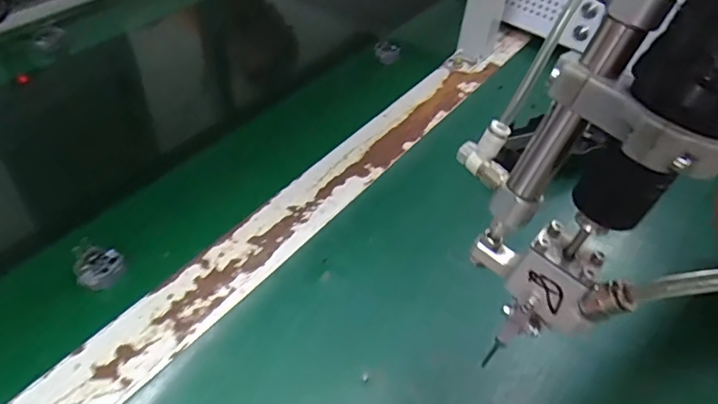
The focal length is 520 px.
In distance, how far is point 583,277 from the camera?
178 mm

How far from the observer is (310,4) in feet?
2.60

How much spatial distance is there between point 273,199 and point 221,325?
114mm

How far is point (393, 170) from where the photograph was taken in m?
0.43

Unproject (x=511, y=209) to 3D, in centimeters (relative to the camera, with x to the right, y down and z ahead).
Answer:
(5.5, 0.3, 18.8)

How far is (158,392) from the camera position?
11.00 inches

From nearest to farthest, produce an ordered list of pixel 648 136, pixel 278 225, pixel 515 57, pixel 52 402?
pixel 648 136 < pixel 52 402 < pixel 278 225 < pixel 515 57

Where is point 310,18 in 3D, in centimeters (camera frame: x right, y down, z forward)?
(-7.7, -29.3, 82.6)

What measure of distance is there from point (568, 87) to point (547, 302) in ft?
0.26

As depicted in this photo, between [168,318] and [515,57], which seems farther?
[515,57]

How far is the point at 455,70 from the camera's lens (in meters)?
0.55

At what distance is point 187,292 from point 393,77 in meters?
0.40

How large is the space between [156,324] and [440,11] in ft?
1.86

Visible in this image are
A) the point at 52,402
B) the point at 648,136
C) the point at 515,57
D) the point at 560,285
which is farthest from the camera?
the point at 515,57

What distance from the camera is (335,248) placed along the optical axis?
14.41 inches

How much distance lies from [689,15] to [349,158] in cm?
31.7

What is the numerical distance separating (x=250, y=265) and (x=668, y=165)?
0.27 metres

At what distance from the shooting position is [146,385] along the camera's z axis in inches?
11.18

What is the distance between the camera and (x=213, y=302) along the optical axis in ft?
1.07

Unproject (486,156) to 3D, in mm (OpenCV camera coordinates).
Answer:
(49, -17, 199)

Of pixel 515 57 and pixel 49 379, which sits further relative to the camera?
pixel 515 57

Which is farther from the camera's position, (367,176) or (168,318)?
(367,176)

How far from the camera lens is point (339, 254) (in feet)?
1.19
